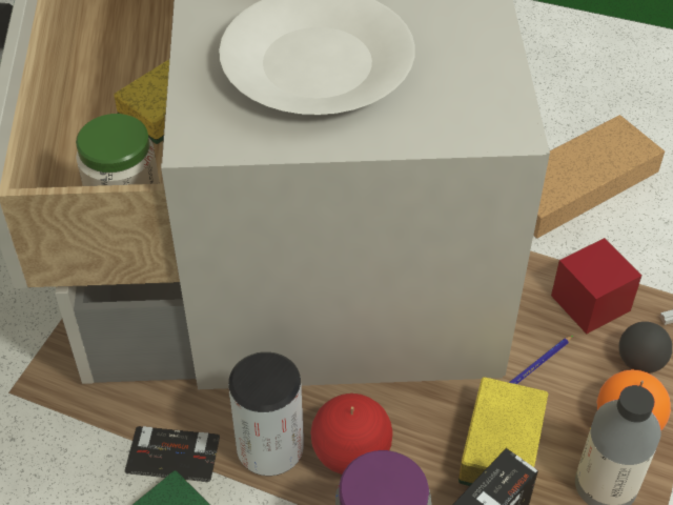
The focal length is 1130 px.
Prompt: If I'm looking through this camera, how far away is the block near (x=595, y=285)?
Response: About 117.8 cm from the camera.

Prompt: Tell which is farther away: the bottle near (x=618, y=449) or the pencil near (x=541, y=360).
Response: The pencil, by depth.

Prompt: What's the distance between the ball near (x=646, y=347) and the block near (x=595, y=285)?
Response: Straight line: 8.2 cm.

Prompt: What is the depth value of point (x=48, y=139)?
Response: Point (x=48, y=139) sits about 111.8 cm away.

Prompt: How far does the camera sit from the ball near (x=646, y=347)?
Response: 114.3 cm.

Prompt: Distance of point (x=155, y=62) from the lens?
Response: 124.7 cm.

